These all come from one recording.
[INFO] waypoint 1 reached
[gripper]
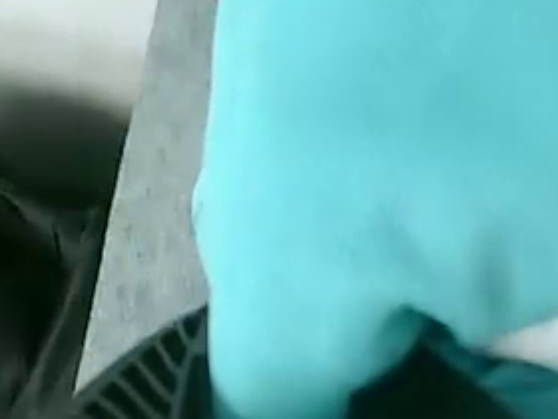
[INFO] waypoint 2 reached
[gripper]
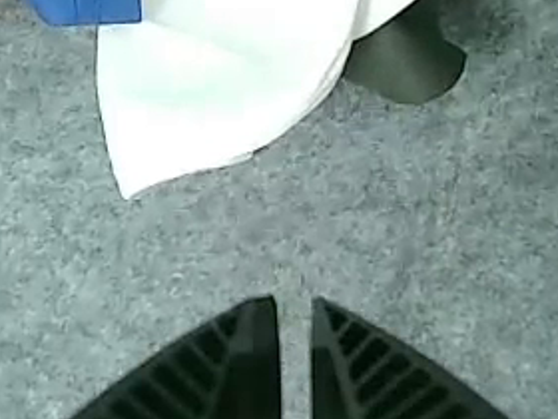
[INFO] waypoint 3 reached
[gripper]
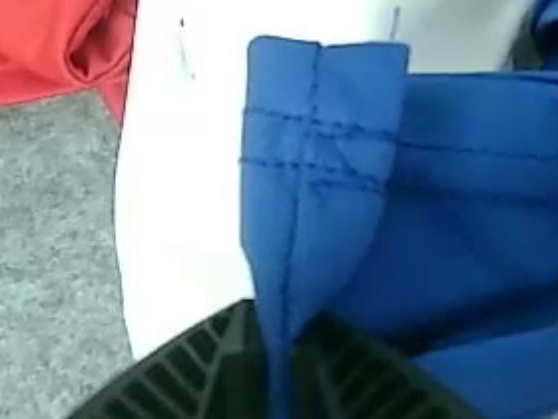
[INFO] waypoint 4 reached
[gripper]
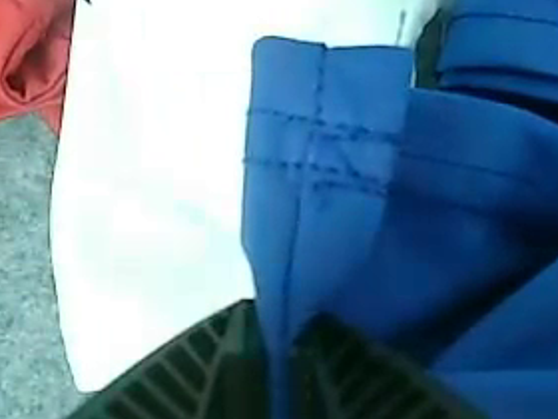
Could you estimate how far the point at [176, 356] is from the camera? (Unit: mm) 117 millimetres
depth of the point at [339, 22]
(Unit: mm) 167 millimetres
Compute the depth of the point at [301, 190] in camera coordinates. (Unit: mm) 119 millimetres
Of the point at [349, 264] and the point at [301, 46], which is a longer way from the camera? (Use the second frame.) The point at [349, 264]
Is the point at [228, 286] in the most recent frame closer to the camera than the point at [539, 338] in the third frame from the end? Yes
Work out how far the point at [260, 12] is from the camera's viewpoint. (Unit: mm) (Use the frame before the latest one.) 161 millimetres
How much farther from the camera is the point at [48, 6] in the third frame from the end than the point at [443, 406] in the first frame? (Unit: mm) 115 millimetres
